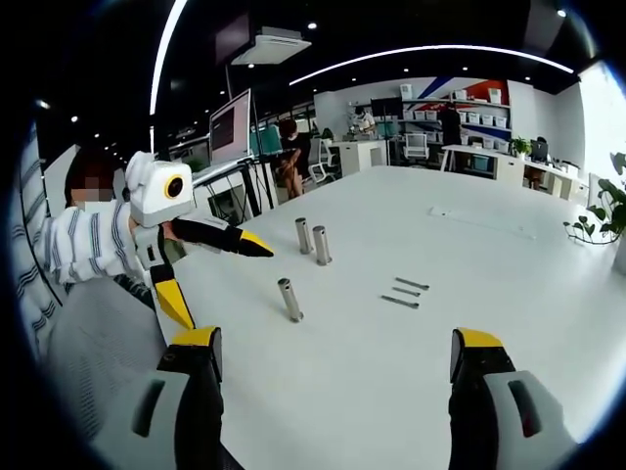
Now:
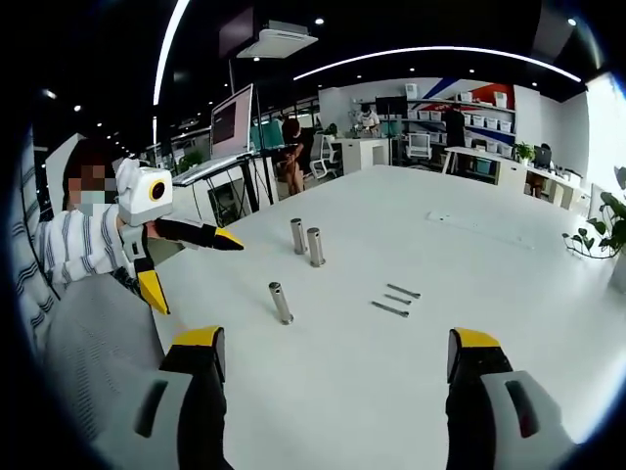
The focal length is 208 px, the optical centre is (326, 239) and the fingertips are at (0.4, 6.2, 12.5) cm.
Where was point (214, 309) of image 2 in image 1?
[222, 311]
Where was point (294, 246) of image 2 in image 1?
[300, 246]
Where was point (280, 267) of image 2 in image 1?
[286, 267]
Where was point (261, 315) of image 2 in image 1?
[270, 314]
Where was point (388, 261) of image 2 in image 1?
[393, 257]
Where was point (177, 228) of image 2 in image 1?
[197, 230]
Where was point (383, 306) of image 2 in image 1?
[392, 299]
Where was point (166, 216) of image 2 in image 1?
[184, 216]
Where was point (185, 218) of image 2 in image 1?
[205, 219]
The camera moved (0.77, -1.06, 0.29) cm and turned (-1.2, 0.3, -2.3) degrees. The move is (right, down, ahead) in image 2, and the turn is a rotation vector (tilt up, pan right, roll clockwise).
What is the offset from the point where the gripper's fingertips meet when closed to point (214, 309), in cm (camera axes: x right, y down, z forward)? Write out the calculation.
Same point in image 1: (222, 311)
Lens distortion: too large to triangulate
Depth ≈ 26.8 cm
Right of the camera ≈ -16.9 cm
Down from the camera ≈ 10.6 cm
Offset = (right, down, depth) - fingertips = (-16.9, 10.6, 26.8) - (0.4, 6.2, 12.5) = (-17.3, 4.4, 14.3) cm
Between the fingers? no
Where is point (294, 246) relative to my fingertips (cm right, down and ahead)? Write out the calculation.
Same point in image 1: (300, 246)
Lens distortion: small
With the camera's turn undone = (300, 246) rotated by (1.2, -0.3, 2.3) degrees = (299, 241)
Shift in x = 299 - 294 = 5 px, too small to triangulate
Depth ≈ 38.2 cm
Right of the camera = (x - centre x) · depth / focal length = (294 - 326) · 38.2 / 208 = -5.9 cm
Down from the camera = (y - centre y) · depth / focal length = (246 - 239) · 38.2 / 208 = 1.3 cm
Offset = (right, down, depth) - fingertips = (-5.9, 1.3, 38.2) - (0.4, 6.2, 12.5) = (-6.3, -4.9, 25.7) cm
Between the fingers? no
